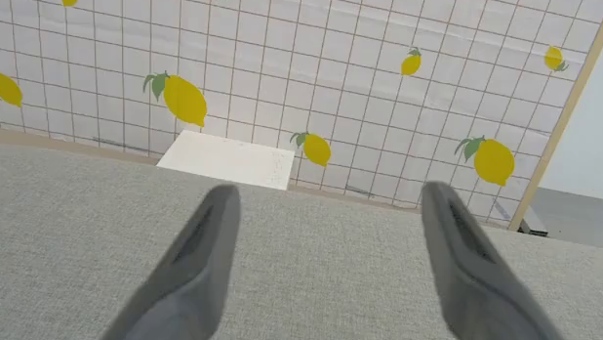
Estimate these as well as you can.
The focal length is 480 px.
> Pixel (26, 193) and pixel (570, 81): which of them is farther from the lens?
pixel (570, 81)
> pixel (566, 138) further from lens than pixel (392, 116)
yes
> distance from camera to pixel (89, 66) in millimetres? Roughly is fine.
approximately 871 mm
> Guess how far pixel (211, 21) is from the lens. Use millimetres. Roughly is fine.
approximately 811 mm
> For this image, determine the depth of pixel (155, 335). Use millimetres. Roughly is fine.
approximately 71 mm
